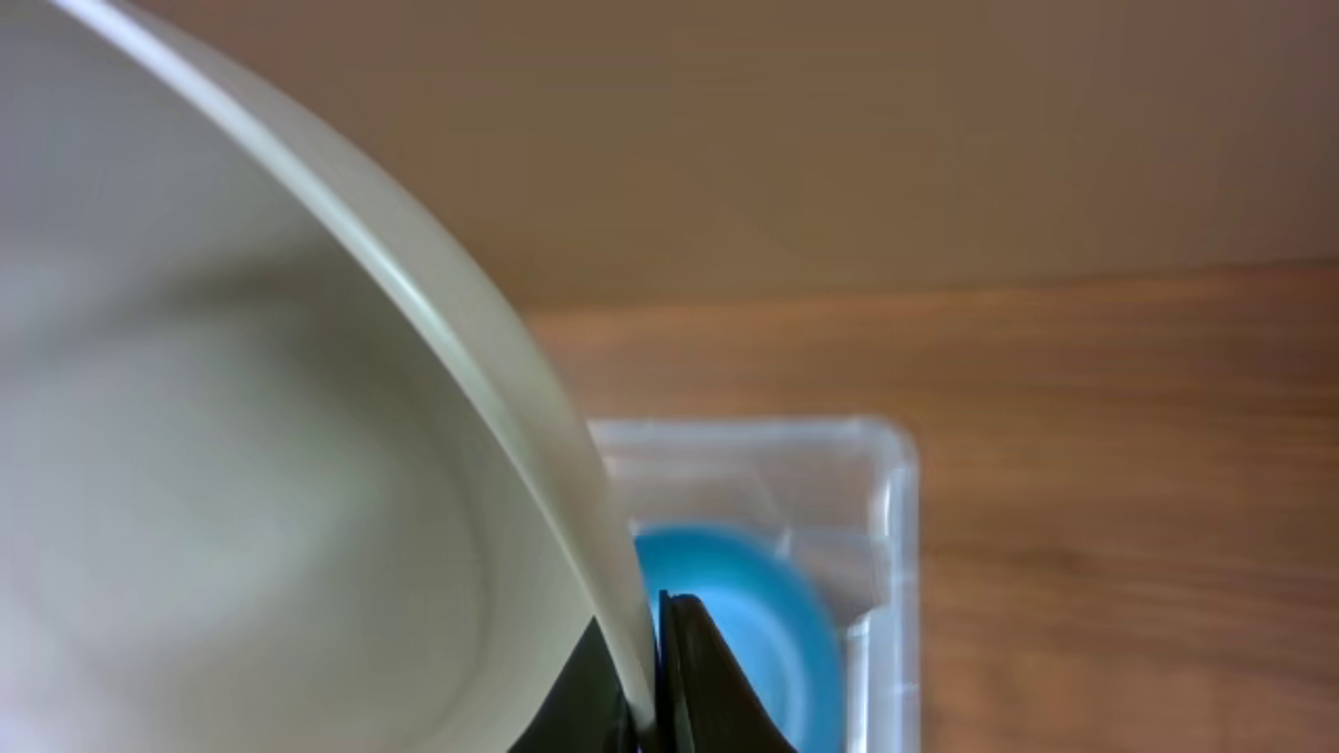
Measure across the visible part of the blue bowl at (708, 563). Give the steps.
Physical size ≈ 15.8 cm
Opposite edges: (645, 531), (844, 701)
Size in pixels = √((844 - 645)² + (701 - 531)²) = 262 px
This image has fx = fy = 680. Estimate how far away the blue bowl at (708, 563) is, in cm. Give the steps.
Distance from the camera = focal length × physical size / size in pixels = 680 × 15.8 / 262 = 41.0 cm
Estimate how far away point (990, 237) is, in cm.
51.8
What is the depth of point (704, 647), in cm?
7.3
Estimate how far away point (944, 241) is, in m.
0.53
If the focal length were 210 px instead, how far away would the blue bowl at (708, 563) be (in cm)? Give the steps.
Distance from the camera = focal length × physical size / size in pixels = 210 × 15.8 / 262 = 12.7 cm
